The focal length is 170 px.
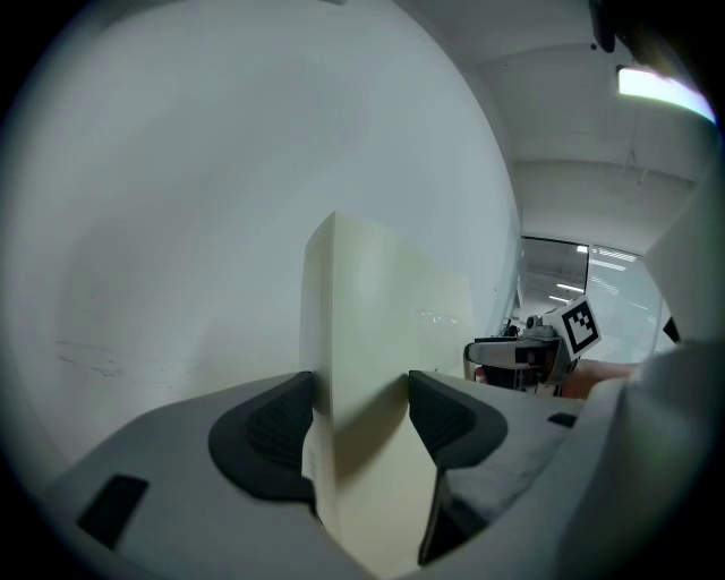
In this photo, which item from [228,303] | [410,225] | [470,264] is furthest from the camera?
[470,264]

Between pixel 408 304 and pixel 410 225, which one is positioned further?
pixel 410 225

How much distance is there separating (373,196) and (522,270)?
2616 millimetres

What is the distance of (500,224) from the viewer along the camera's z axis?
3.527ft

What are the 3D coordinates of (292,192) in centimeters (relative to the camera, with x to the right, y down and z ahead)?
(-12.6, -17.5, 26.8)

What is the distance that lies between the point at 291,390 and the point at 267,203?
0.29 m

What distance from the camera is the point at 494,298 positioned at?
1344 millimetres

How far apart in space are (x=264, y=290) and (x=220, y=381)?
208 mm

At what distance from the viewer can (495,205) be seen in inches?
37.04

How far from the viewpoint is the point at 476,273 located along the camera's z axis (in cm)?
87.8

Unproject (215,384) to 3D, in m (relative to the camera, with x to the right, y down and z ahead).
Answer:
(-0.289, 0.186, 0.247)

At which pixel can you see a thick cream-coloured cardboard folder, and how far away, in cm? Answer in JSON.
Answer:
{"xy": [385, 306], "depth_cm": 10.4}

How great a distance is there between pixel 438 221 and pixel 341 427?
0.62 meters

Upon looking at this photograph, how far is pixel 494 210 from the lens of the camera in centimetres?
93.2

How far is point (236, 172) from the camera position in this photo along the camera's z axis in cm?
20.4

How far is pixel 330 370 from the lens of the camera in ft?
0.26

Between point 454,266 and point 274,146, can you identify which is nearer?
point 274,146

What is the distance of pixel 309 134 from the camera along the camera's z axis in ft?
0.82
